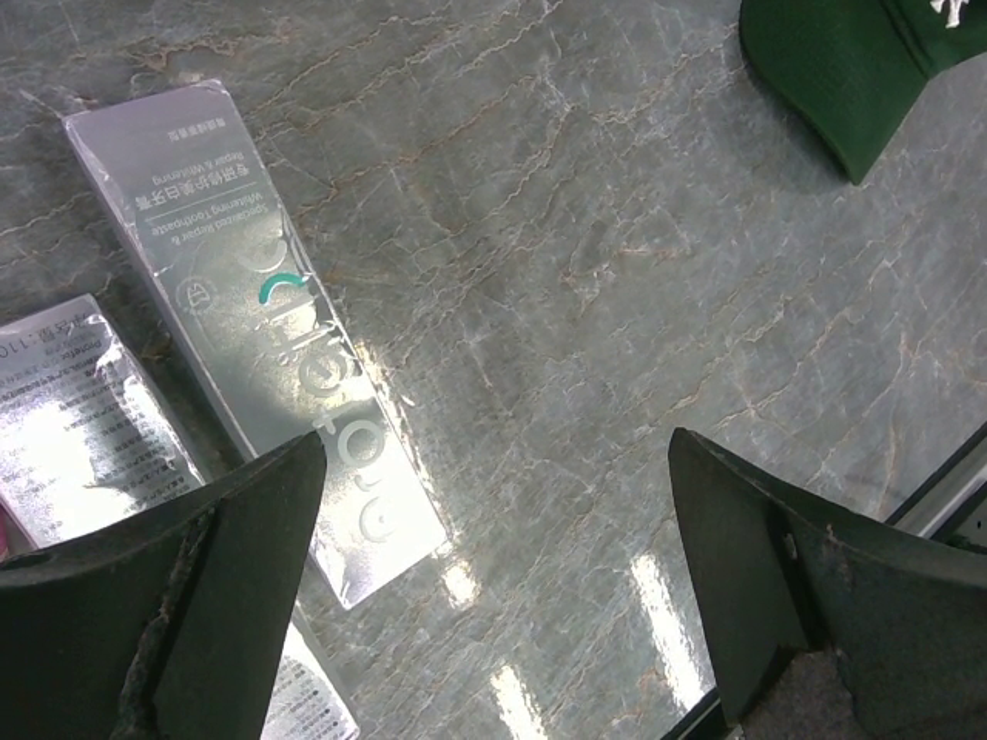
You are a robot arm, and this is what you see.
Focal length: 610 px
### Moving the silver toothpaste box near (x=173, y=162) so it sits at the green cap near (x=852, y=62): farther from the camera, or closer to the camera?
farther

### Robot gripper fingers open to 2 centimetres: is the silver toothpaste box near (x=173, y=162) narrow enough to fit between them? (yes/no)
no

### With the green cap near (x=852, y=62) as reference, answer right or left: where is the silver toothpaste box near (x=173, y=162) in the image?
left

